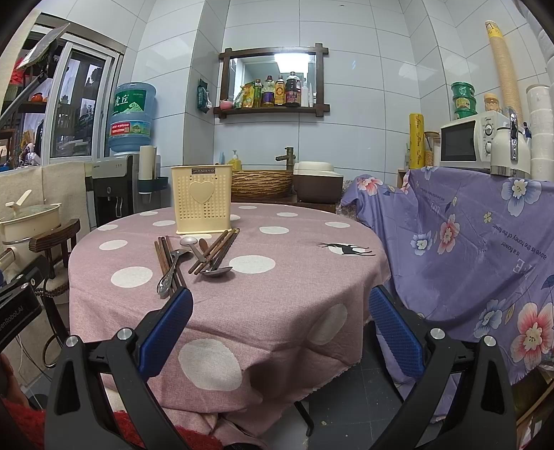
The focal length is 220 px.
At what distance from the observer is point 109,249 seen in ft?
1.138

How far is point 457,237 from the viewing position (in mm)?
590

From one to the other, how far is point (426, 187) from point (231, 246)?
100.5 cm

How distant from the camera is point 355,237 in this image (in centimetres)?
48.3

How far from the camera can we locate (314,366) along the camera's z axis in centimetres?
27.3

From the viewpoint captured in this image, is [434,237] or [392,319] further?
[434,237]

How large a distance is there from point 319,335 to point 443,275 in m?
0.668

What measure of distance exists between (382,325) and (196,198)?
0.450 meters

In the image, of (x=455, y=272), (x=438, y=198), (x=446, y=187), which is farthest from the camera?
(x=438, y=198)

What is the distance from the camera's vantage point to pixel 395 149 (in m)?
1.267

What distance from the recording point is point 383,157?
1296 mm

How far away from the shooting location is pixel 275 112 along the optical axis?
4.339 feet

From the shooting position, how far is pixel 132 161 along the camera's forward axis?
852 millimetres

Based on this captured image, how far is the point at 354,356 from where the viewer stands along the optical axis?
0.299 m

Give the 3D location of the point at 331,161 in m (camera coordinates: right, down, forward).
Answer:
(0.356, -0.413, 1.355)

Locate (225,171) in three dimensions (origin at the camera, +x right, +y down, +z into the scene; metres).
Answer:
(-0.113, -0.118, 0.464)

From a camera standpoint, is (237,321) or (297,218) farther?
(297,218)

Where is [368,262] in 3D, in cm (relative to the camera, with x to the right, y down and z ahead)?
(15.2, 6.2, 34.0)

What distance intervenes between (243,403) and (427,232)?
1003mm

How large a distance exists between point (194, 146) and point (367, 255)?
3.806 ft

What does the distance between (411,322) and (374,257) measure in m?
0.309

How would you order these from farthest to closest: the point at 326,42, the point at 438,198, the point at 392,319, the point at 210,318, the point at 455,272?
the point at 326,42, the point at 438,198, the point at 455,272, the point at 210,318, the point at 392,319

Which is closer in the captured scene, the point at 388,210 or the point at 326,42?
the point at 388,210
